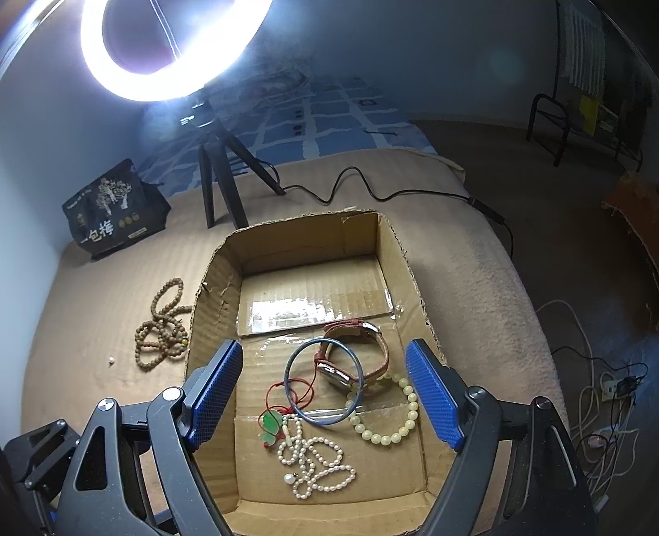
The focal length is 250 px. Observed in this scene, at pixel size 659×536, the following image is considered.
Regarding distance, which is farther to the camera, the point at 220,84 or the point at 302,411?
the point at 220,84

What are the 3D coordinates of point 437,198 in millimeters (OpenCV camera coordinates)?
(163, -108, 330)

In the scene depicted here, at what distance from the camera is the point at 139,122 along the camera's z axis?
0.719m

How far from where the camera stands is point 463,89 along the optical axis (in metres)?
1.103

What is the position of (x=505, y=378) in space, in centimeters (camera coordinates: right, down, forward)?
(16.6, 9.6, 17.4)

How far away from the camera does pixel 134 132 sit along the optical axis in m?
0.712

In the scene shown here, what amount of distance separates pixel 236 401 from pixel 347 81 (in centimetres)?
137.0

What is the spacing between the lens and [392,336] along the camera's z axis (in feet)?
0.708

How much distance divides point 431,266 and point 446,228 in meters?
0.070

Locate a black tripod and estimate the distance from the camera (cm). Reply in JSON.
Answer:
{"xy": [223, 177], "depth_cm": 26.6}

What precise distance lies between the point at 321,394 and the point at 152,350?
0.215 meters

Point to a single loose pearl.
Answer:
(110, 362)

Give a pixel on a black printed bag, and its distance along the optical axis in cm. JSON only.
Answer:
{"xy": [111, 210], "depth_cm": 33.7}

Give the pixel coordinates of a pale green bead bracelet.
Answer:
(391, 429)

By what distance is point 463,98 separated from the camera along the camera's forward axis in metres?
1.154

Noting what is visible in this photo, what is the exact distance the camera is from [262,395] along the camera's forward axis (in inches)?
7.84

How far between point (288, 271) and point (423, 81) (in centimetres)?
154.8

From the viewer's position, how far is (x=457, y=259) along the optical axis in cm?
26.1

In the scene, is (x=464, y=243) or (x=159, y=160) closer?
(x=464, y=243)

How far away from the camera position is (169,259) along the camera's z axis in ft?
1.113

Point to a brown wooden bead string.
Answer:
(163, 334)

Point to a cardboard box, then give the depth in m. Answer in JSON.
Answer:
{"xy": [214, 264], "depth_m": 0.228}

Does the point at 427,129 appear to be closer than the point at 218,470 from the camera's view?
No
